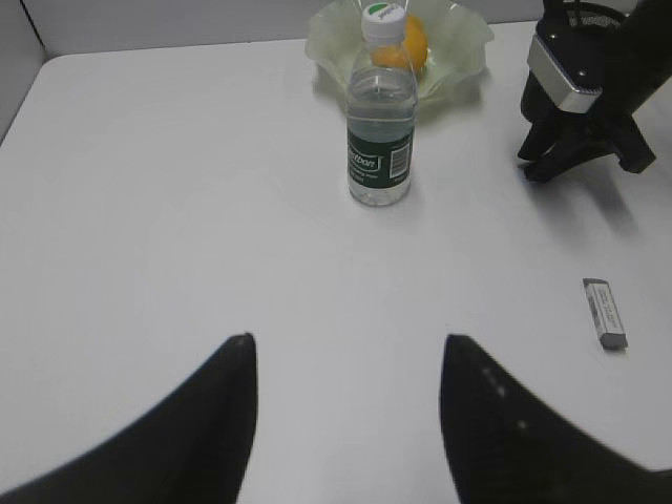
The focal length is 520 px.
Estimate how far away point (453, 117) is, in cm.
56.9
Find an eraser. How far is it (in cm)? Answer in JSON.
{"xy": [610, 330], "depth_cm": 38.0}
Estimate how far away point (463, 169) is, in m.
0.512
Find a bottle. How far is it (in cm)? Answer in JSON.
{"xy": [381, 99], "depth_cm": 40.1}
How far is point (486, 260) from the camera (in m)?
0.436
